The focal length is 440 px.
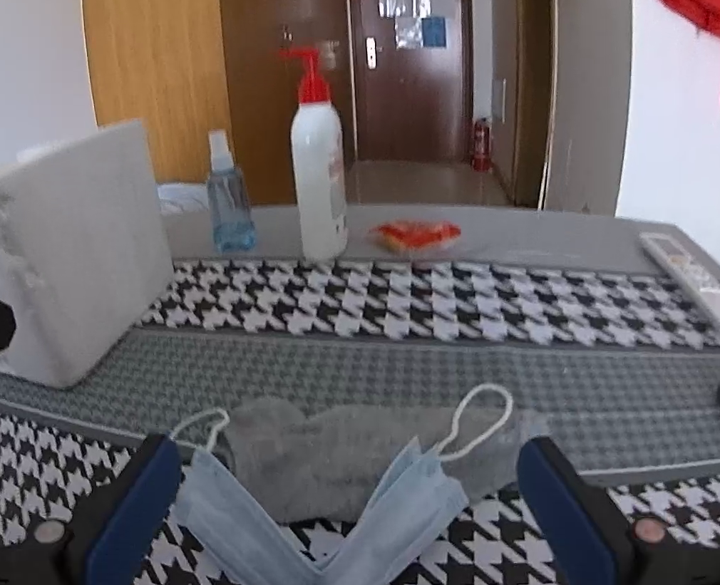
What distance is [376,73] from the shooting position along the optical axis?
339.5cm

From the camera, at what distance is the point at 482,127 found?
335.5cm

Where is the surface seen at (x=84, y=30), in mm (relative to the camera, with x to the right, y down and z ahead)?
(-1009, -1000, 1168)

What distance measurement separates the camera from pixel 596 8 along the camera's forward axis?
1114 mm

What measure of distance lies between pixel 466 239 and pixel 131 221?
12.46 inches

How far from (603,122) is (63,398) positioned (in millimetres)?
1561

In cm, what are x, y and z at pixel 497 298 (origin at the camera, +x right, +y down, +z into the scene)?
(11.1, 0.4, 34.0)

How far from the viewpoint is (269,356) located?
0.946ft

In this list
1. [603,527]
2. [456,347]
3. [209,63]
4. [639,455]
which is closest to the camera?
[603,527]

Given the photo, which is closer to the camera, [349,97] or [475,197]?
[475,197]

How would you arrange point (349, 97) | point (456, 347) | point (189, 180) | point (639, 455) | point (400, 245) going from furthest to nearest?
1. point (349, 97)
2. point (189, 180)
3. point (400, 245)
4. point (456, 347)
5. point (639, 455)

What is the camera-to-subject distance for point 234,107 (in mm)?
1348

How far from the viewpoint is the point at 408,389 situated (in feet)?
0.839

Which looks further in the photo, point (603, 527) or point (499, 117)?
point (499, 117)

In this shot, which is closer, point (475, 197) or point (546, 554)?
point (546, 554)

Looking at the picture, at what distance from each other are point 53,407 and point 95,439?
5.9cm

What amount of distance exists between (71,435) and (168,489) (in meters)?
0.190

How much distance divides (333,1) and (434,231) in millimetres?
3029

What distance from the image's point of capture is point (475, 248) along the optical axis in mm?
422

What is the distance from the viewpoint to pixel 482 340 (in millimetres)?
293

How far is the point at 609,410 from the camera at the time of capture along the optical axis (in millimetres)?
225

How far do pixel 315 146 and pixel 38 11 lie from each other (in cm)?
143.7

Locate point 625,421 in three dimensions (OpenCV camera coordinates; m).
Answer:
(0.158, 0.074, 0.216)
